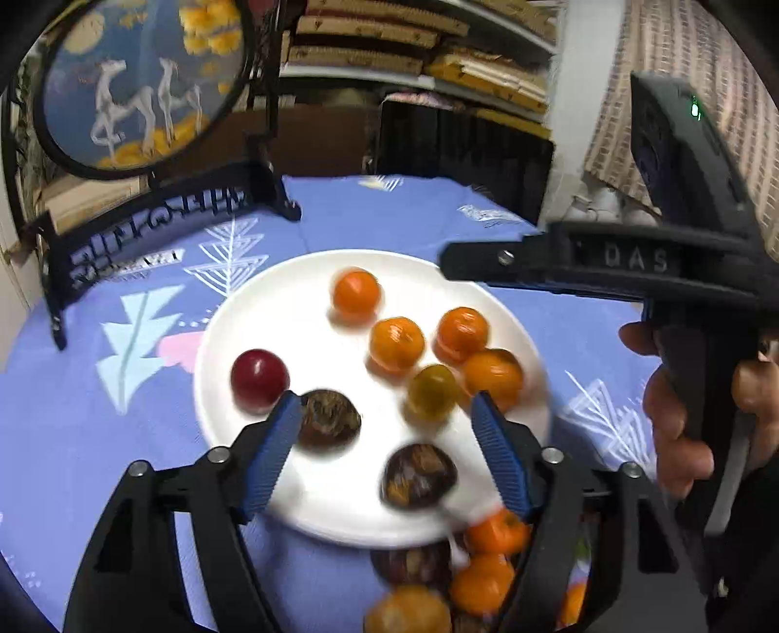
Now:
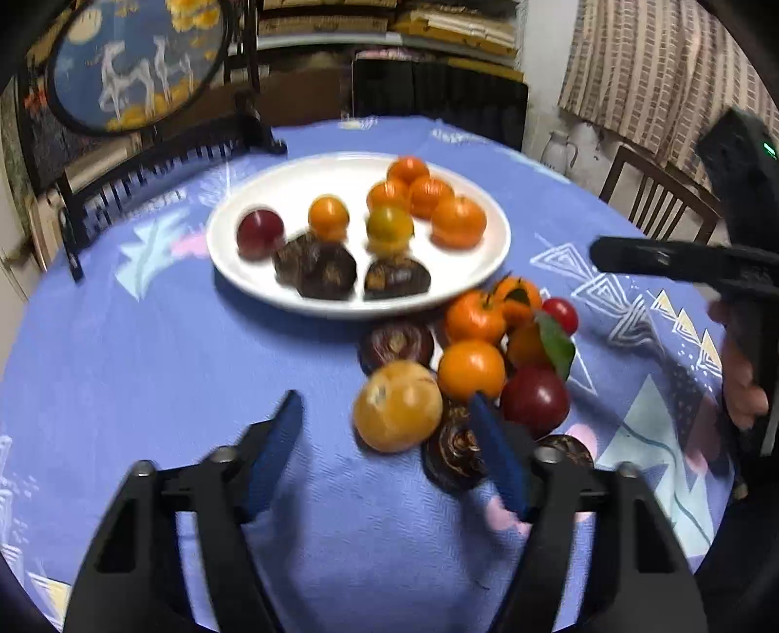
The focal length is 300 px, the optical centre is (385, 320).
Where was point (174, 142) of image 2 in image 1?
[172, 191]
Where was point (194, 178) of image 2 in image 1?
[194, 236]
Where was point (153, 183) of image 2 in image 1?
[147, 236]
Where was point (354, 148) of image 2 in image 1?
[375, 222]
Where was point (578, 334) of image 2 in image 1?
hidden
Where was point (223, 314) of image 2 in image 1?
hidden
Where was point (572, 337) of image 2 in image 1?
hidden
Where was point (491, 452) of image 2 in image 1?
on the gripper
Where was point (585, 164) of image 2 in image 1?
hidden
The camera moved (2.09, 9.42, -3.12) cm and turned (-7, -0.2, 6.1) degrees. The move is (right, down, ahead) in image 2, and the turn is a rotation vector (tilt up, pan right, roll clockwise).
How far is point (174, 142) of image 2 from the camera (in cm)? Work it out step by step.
In image 1: (172, 191)
Lens distortion: too large to triangulate
Estimated depth ≈ 30.6 cm
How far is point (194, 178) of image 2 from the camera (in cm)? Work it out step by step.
In image 1: (194, 236)
Lens distortion: too large to triangulate
Estimated depth ≈ 38.0 cm
